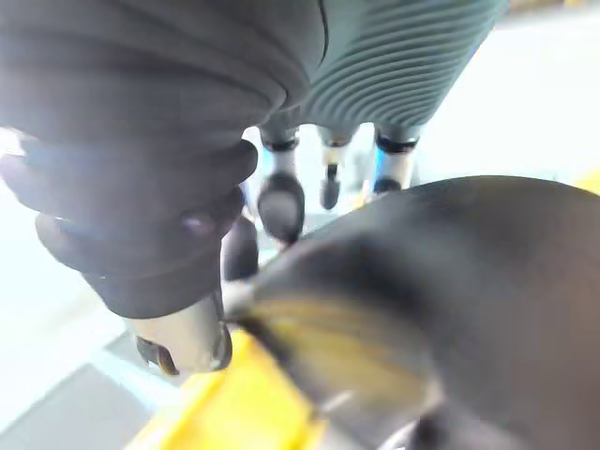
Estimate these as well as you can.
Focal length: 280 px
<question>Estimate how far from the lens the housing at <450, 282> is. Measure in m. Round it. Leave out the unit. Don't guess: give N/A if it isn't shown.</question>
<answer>0.10</answer>
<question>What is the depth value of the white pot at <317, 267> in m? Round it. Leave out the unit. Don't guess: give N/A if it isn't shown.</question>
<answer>N/A</answer>
